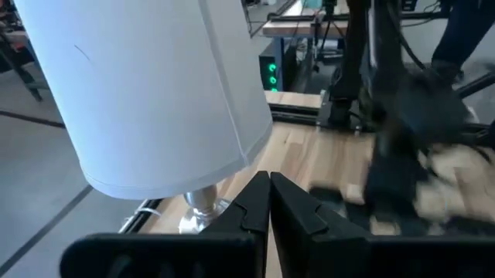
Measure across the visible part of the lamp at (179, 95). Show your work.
Physical span ≈ 21.0 cm
Opposite edges: (67, 127), (258, 74)
Span in the image = √((258 − 67)² + (127 − 74)²) = 198 px
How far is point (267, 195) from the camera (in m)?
0.080
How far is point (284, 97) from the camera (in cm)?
94.8
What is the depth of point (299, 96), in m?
0.941
